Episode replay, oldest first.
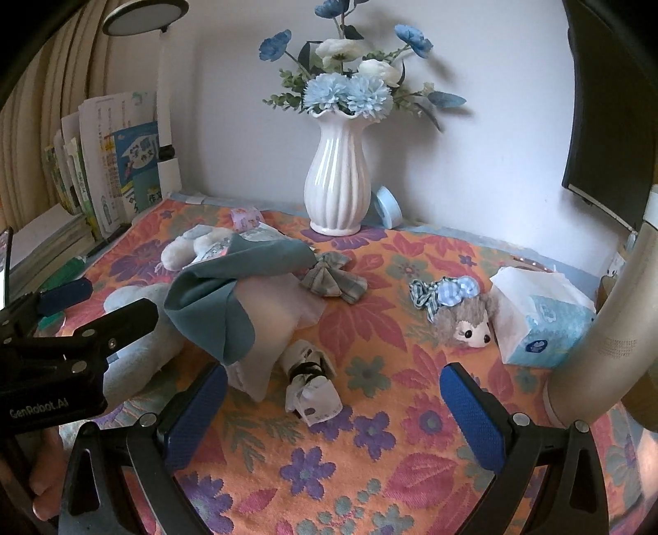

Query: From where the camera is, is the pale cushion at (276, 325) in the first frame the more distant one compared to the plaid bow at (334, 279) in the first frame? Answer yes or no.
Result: No
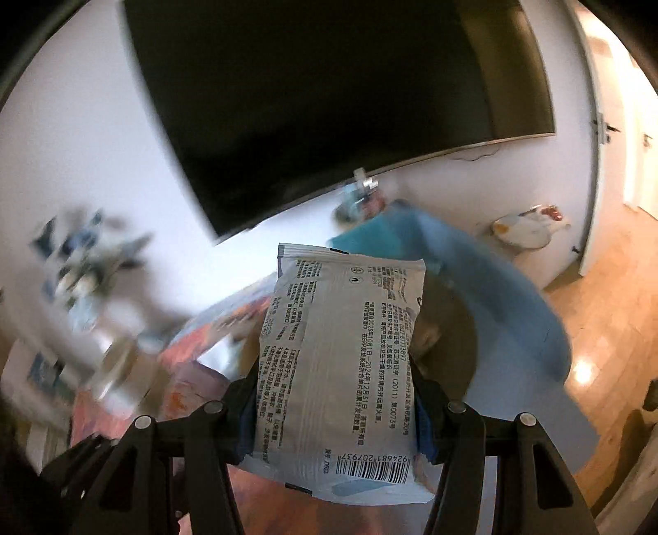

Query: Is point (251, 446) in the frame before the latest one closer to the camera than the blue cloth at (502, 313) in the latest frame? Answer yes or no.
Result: Yes
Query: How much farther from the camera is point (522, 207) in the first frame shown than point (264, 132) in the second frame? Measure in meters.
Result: 0.049 m
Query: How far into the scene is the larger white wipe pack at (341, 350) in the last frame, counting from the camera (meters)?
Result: 0.093 m
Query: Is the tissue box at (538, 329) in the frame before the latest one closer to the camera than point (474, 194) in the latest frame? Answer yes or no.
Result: Yes
